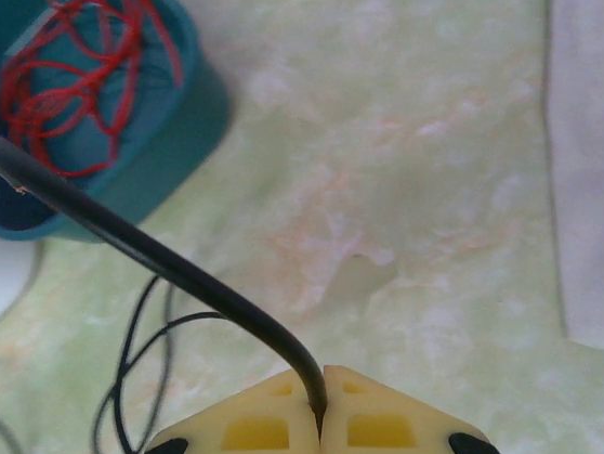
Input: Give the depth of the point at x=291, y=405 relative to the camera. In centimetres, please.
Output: Looks like 7.4 cm.
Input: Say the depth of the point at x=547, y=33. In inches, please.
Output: About 8.9 in from the camera.
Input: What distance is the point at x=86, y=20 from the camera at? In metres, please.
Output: I'd say 0.340 m.
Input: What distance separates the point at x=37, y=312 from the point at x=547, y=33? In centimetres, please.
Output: About 36.4 cm.
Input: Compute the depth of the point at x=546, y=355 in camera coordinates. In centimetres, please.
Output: The depth is 19.2 cm.
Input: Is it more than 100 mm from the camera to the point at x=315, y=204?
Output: yes
